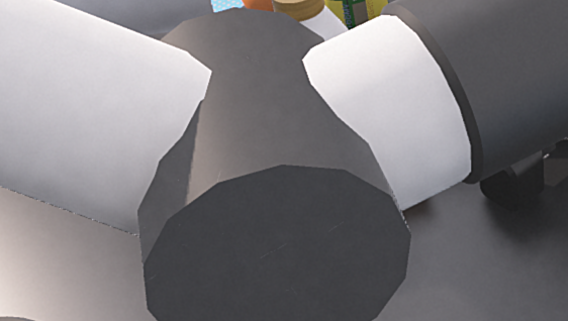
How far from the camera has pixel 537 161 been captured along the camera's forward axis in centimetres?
54.2

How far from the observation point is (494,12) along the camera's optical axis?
33.6 cm

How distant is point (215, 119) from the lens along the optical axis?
31.4cm

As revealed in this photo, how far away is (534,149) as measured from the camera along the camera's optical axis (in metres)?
0.356

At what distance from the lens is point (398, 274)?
0.329 metres

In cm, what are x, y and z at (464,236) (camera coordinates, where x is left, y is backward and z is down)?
(-10.2, -55.2, 4.3)

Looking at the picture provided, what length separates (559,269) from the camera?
52.1 centimetres

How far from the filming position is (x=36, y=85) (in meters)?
0.312

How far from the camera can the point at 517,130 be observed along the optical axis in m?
0.341

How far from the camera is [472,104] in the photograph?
33.0 cm
